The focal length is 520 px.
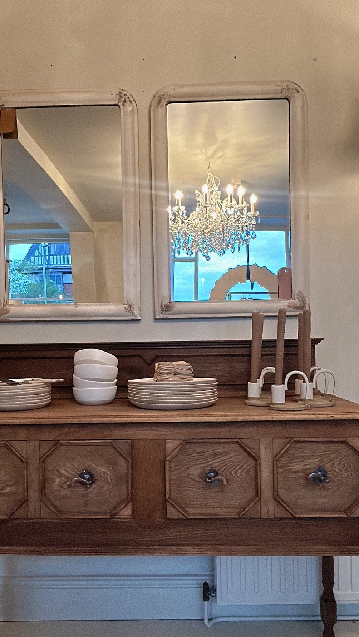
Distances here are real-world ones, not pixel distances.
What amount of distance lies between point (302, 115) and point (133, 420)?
1.52m

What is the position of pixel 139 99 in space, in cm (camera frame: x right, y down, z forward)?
(-17, -93, 230)

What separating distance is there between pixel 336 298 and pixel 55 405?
1.27m

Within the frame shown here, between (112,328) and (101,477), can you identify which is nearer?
(101,477)

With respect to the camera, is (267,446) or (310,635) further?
(310,635)

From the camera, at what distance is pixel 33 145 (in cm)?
229

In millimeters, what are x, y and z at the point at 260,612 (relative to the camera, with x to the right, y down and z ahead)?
(350, 1268, 2187)

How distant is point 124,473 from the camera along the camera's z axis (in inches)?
62.1

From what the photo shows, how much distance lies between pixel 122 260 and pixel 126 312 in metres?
0.22

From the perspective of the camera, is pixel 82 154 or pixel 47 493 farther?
pixel 82 154

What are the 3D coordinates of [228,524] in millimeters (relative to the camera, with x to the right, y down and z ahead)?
(150, 637, 1581)

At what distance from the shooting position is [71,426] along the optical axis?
1.58 meters

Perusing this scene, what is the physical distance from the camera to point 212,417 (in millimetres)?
1558

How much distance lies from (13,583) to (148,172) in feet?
6.16

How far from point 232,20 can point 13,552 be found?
2.27 meters

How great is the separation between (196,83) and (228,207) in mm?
544

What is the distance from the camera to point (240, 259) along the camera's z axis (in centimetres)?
226

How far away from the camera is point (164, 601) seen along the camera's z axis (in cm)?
218

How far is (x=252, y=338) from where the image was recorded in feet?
6.12

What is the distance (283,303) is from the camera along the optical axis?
7.40 ft

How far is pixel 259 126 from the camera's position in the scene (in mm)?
2296
